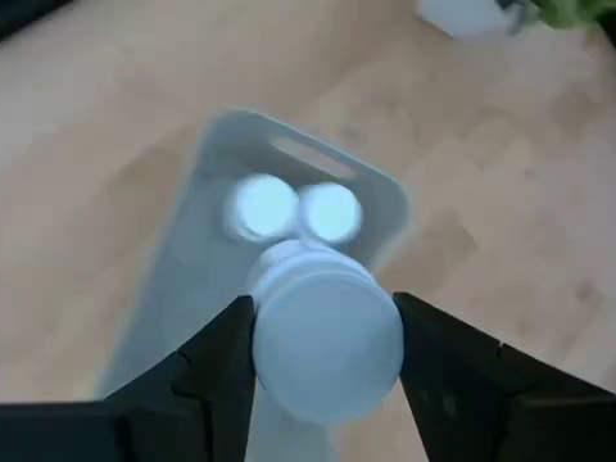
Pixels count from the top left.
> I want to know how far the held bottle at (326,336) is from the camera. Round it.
Close to 9 cm.
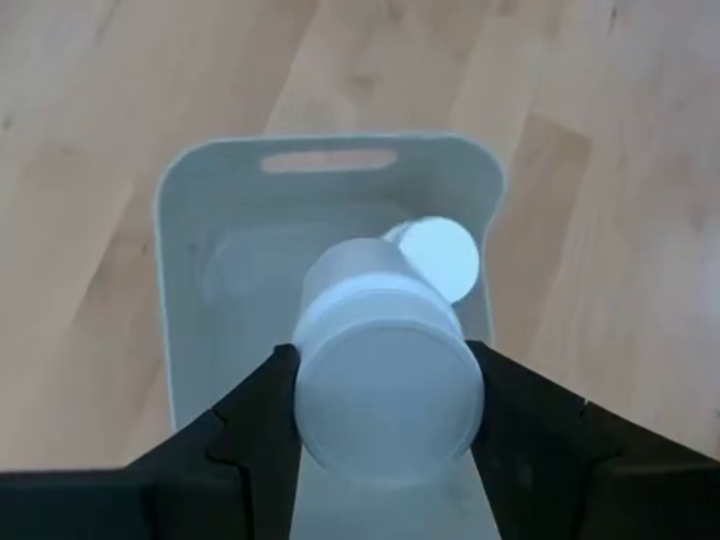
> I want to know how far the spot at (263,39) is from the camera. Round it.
Close to 26 cm.
